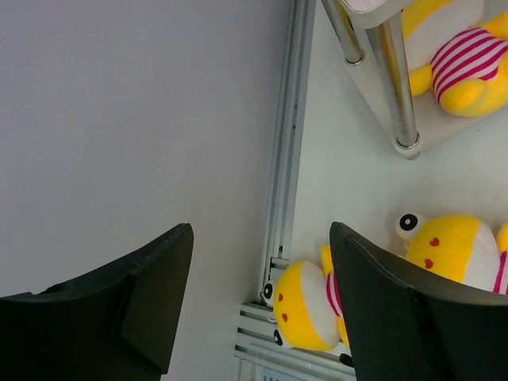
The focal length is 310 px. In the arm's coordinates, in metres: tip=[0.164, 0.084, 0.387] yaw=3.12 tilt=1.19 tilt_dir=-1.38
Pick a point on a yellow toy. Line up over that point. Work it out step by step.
Yellow toy: pixel (457, 55)
Where the gripper would land: (380, 261)
Error right in the image ≈ 0.124 m
Error up in the image ≈ 0.219 m
Image right, in the arm's axes = (cos(yaw), sin(yaw)) = (cos(3.12), sin(3.12)) = (-1.000, 0.022)
Image up, in the arm's axes = (-sin(yaw), cos(yaw)) = (-0.022, -1.000)
Move = error right · image right + error up · image up = 0.124 · (-1.000, 0.022) + 0.219 · (-0.022, -1.000) = (-0.129, -0.216) m
Goal = tip + move = (0.164, 0.084) + (-0.129, -0.216) = (0.035, -0.132) m
Distance to move = √((-0.129)² + (-0.216)²) = 0.252 m
Lined up already (within 0.02 m)? 0.252 ≥ 0.02, so no
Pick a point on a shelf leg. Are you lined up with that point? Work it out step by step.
Shelf leg: pixel (385, 37)
Where the gripper would land: (380, 261)
Error right in the image ≈ 0.062 m
Error up in the image ≈ 0.141 m
Image right, in the arm's axes = (cos(yaw), sin(yaw)) = (cos(3.12), sin(3.12)) = (-1.000, 0.022)
Image up, in the arm's axes = (-sin(yaw), cos(yaw)) = (-0.022, -1.000)
Move = error right · image right + error up · image up = 0.062 · (-1.000, 0.022) + 0.141 · (-0.022, -1.000) = (-0.065, -0.140) m
Goal = tip + move = (0.164, 0.084) + (-0.065, -0.140) = (0.099, -0.056) m
Distance to move = √((-0.065)² + (-0.140)²) = 0.154 m
Lined up (within 0.02 m)? 0.154 ≥ 0.02, so no
